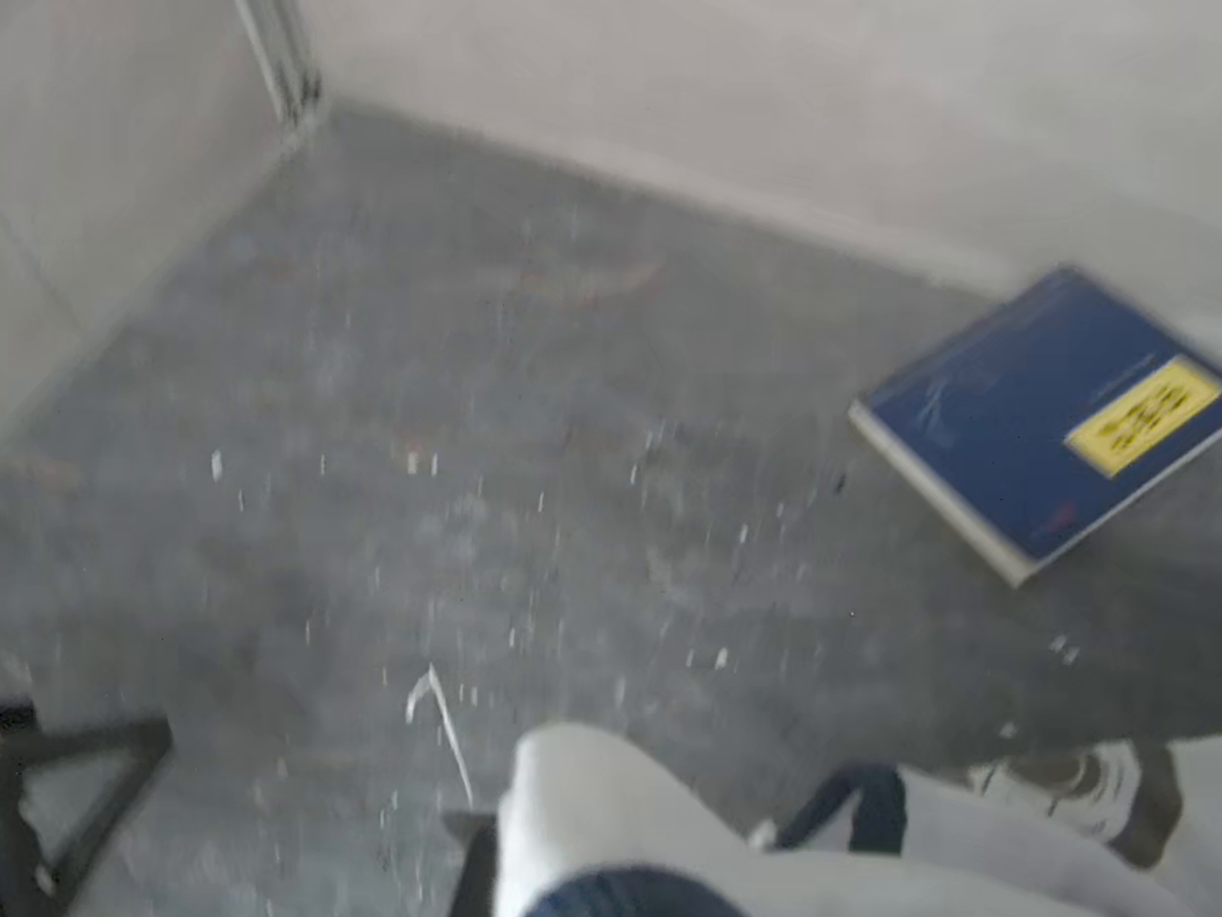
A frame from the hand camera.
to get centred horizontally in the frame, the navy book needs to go left.
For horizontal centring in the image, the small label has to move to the left.
